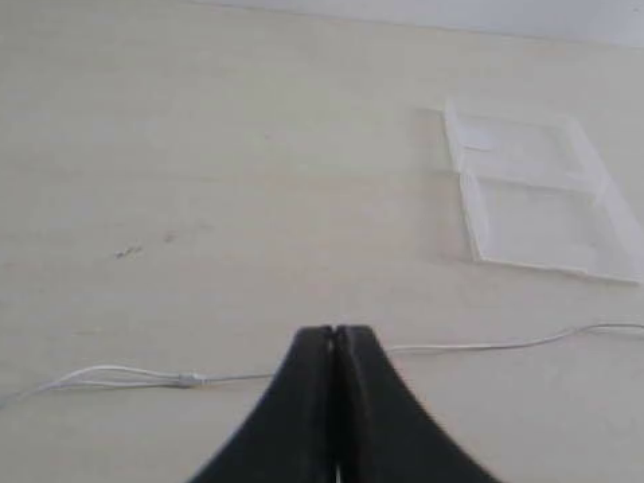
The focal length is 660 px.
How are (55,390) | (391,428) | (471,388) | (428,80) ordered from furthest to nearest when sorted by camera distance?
(428,80) > (471,388) > (55,390) > (391,428)

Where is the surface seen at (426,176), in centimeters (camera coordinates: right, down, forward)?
(7.6, -4.7, 47.7)

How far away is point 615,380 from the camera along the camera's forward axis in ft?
1.18

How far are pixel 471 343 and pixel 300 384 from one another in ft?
0.92

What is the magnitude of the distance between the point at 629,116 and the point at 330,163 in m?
0.31

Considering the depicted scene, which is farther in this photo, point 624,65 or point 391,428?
point 624,65

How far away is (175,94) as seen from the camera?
0.51 m

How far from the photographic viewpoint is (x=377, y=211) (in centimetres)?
43.6

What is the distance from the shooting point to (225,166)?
0.45 m

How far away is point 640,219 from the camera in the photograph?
0.48 metres

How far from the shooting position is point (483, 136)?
532 mm

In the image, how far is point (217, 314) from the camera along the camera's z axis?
1.146 feet

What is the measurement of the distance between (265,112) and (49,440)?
0.974 feet

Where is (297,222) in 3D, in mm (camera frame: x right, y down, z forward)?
(-15, -12, 415)

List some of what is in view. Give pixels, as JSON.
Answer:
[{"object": "clear case", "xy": [545, 194]}, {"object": "cable", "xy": [491, 345]}]

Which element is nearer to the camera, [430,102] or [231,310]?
[231,310]

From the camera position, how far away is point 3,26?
0.55 meters

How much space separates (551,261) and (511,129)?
0.534 feet
